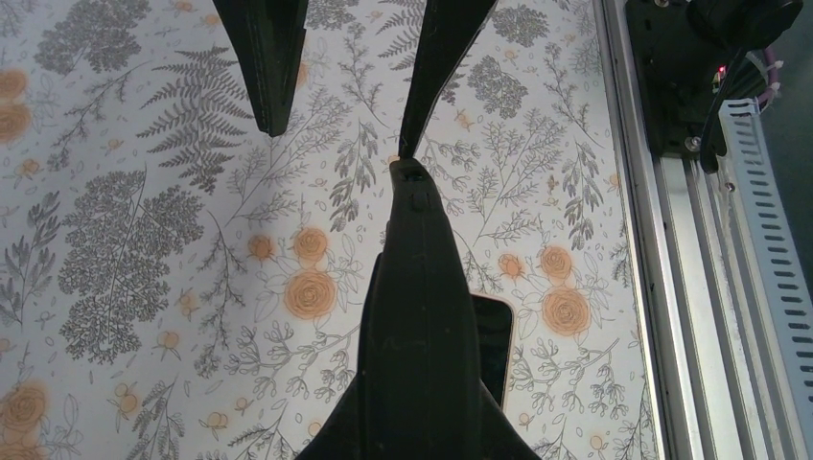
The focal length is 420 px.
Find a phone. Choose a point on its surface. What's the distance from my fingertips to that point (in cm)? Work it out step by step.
Where the fingertips would meet: at (416, 379), depth ≈ 9.5 cm
Phone: at (492, 309), depth ≈ 31.8 cm
Forward = object depth - fingertip depth = 31.8 - 9.5 = 22.3 cm
Right of the fingertips ≈ 6.3 cm
Down from the fingertips ≈ 2.7 cm
Distance = sqrt(forward^2 + right^2 + down^2) = sqrt(22.3^2 + 6.3^2 + 2.7^2) = 23.3 cm
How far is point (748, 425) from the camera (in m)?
0.311
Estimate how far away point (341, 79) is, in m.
0.395
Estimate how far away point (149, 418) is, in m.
0.283
